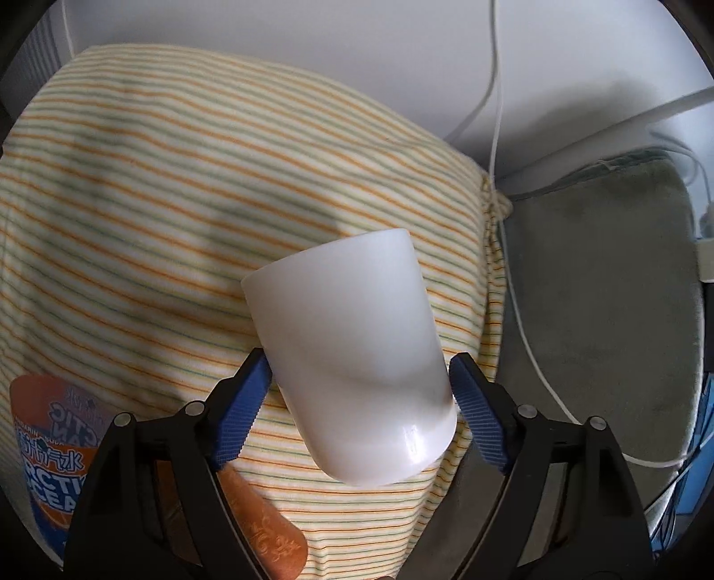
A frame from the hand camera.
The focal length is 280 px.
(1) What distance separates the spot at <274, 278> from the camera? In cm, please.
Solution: 8.4 cm
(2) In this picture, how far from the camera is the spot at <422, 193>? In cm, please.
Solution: 17.9 cm
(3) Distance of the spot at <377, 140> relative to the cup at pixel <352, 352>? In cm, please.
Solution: 14.7 cm
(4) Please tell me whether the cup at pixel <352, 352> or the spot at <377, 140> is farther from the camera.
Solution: the spot at <377, 140>
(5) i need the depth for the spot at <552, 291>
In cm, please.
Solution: 18.2 cm
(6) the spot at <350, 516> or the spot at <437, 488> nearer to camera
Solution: the spot at <350, 516>
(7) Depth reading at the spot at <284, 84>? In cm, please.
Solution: 14.4 cm
